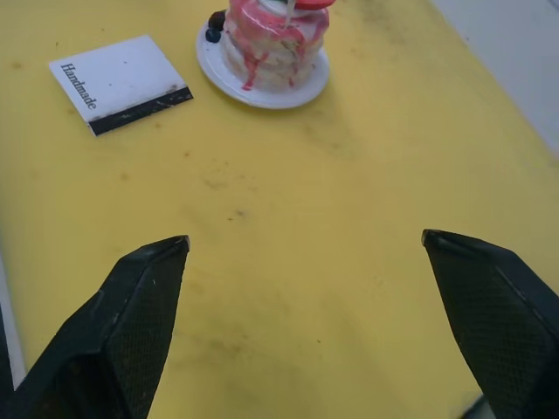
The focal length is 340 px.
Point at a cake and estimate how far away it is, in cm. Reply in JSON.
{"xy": [271, 43], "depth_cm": 24.8}
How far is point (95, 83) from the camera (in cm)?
26.1
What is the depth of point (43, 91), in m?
0.254
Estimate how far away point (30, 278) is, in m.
0.204
